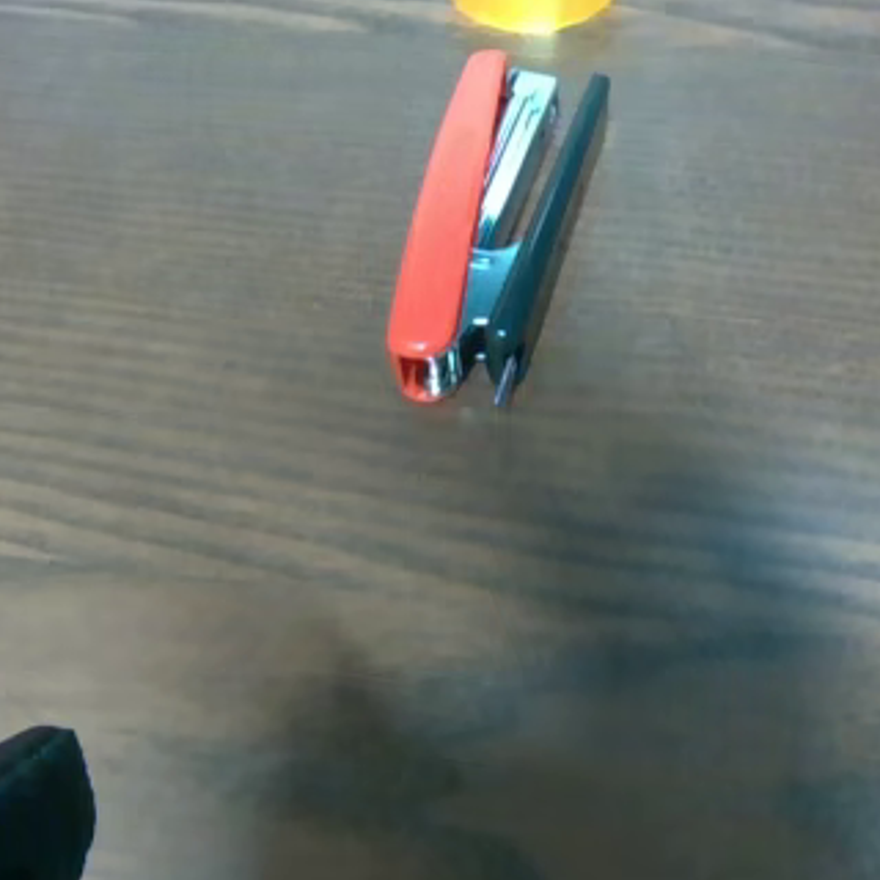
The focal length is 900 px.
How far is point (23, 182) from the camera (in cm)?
25.2
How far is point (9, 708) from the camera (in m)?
0.18
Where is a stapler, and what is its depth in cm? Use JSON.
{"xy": [474, 273], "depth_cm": 20.4}
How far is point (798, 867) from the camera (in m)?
0.16
